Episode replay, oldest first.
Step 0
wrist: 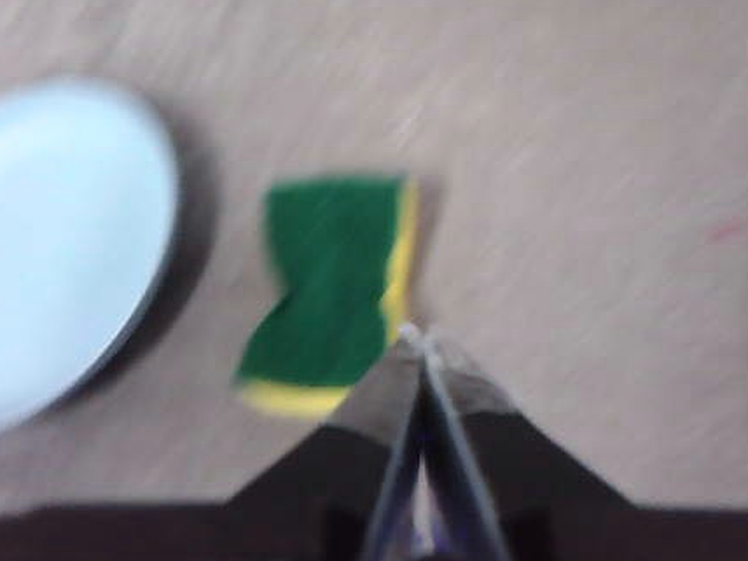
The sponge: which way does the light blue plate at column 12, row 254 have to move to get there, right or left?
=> right
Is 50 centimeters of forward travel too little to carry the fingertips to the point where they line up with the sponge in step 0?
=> no
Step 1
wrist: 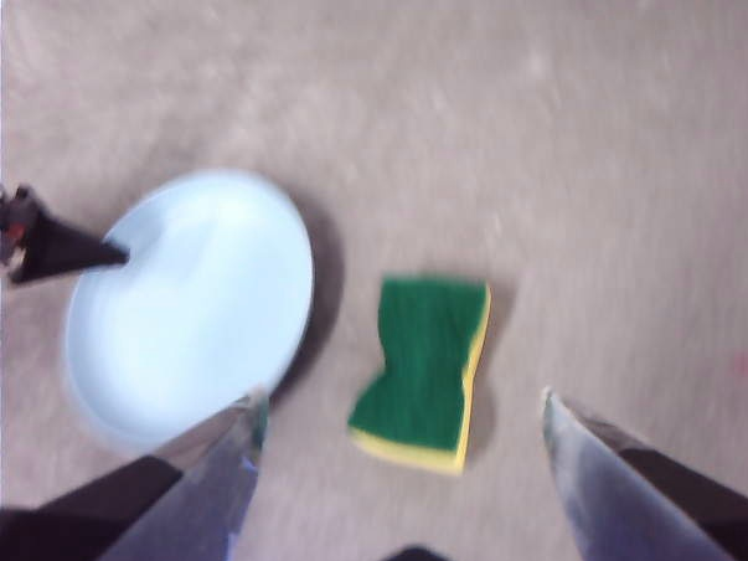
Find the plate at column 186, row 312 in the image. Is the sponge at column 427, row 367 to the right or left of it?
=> right
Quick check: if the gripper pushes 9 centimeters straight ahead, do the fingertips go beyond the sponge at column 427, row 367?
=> no
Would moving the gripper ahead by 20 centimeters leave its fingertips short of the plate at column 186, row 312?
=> yes
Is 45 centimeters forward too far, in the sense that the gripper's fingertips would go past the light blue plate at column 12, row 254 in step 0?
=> yes
